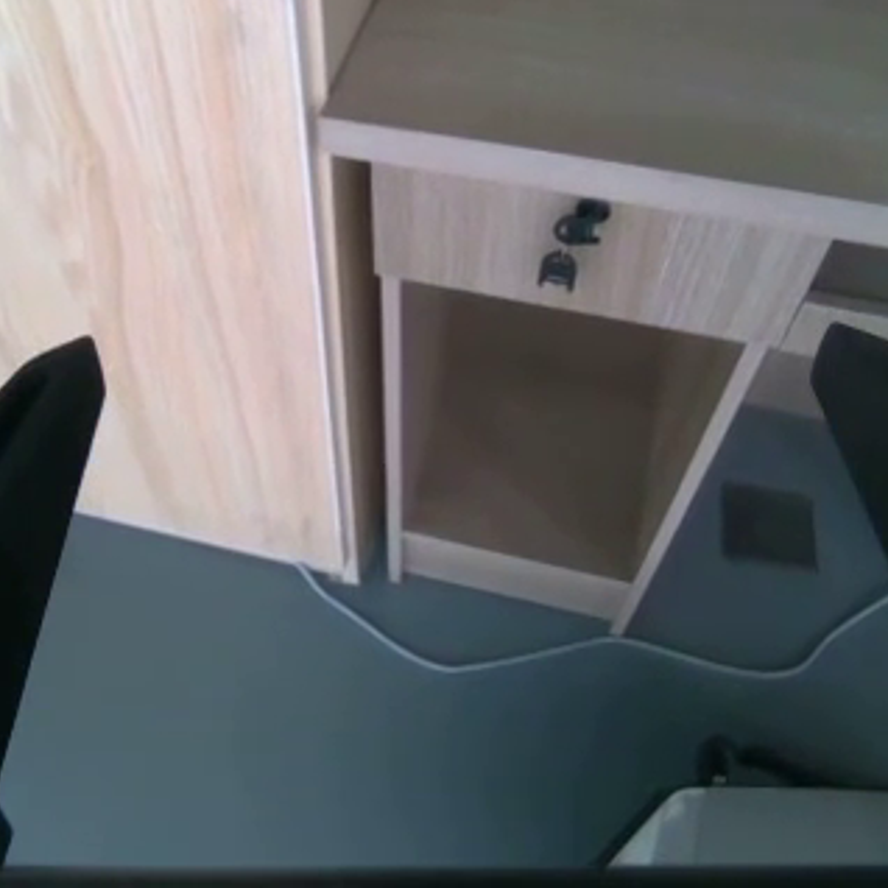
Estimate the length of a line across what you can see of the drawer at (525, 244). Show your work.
Real span ≈ 29.2 cm
Edge pixels: (375, 218), (801, 293)
Apparent span = sqrt((801 - 375)^2 + (293 - 218)^2) = 433 px
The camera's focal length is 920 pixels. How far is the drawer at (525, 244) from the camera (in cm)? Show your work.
Distance from the camera = focal length * real span / apparent span = 920 * 29.2 / 433 = 62.0 cm
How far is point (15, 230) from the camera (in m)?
0.720
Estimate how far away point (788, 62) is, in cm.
60.6
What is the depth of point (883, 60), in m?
0.607
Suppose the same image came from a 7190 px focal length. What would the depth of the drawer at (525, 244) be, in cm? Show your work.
Distance from the camera = focal length * real span / apparent span = 7190 * 29.2 / 433 = 484.9 cm
